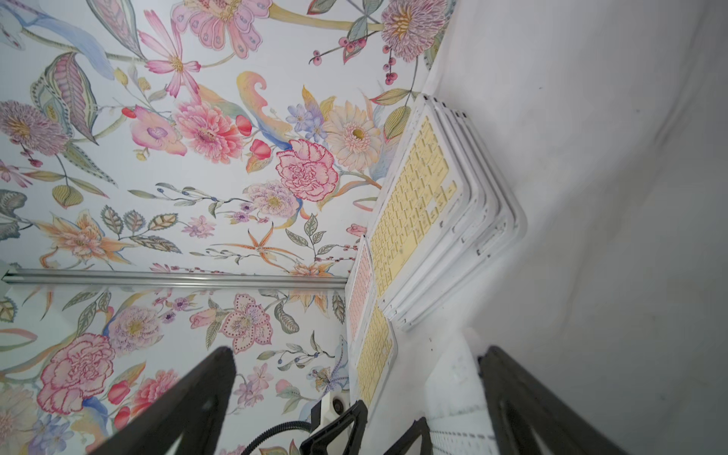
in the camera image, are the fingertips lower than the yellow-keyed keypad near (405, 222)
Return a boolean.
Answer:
true
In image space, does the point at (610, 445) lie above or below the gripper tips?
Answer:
below
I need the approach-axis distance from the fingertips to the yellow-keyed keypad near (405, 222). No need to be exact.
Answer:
21 centimeters
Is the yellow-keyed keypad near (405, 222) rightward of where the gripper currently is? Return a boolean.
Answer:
true
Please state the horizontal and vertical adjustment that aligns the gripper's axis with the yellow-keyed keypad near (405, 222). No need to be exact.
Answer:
right 6 centimeters and down 5 centimeters
